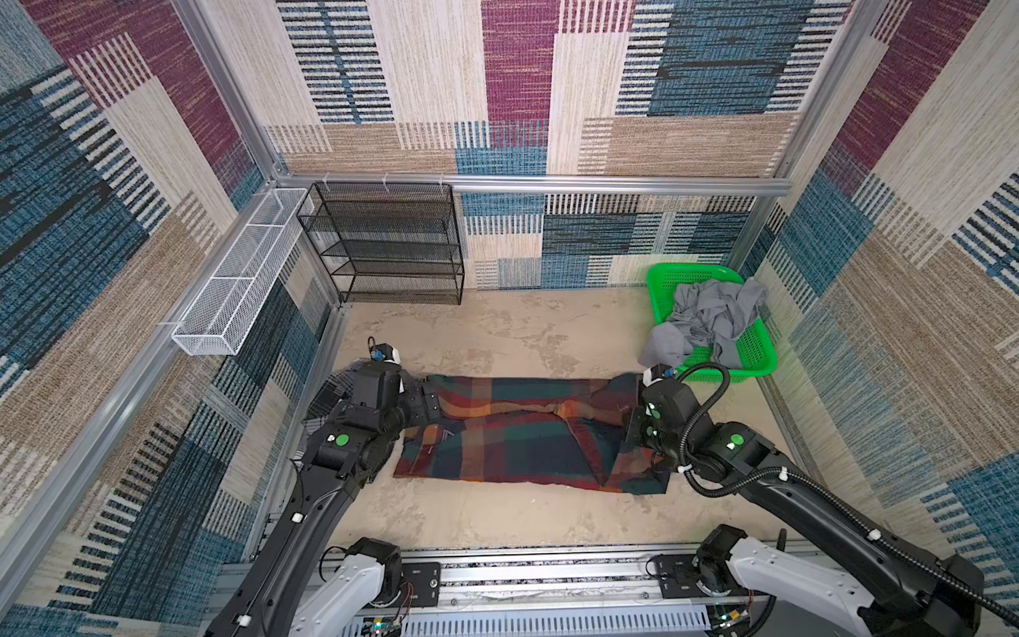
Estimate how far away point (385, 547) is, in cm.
67.4
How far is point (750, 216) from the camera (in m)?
1.077
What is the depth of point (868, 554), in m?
0.427
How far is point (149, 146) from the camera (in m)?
0.633
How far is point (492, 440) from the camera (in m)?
0.913
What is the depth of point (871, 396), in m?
0.754
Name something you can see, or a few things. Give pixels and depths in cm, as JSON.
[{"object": "black wire mesh shelf", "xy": [381, 242], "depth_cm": 113.0}, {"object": "white wire mesh tray", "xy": [221, 319], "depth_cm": 71.7}]
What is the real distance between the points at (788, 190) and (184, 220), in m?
1.248
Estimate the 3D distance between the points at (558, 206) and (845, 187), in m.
0.604
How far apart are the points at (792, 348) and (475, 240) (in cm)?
85.3
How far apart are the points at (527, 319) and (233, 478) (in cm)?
77.7
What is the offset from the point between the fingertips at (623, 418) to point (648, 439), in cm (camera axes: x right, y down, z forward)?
0.7, 0.7, -12.6
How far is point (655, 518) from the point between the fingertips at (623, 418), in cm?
22.9
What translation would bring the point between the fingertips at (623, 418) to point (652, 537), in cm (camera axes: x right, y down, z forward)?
6.0, 24.1, 1.5
